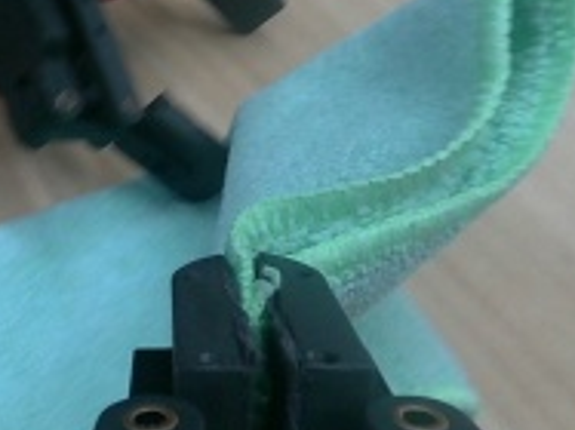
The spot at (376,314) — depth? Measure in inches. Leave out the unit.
8.1
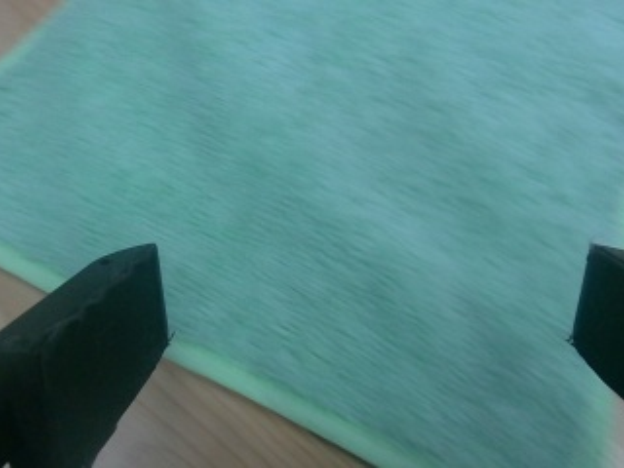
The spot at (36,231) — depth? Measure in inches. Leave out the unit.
5.9
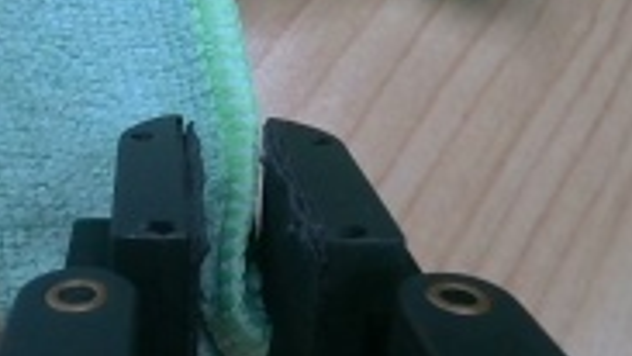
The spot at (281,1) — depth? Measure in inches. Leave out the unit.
5.5
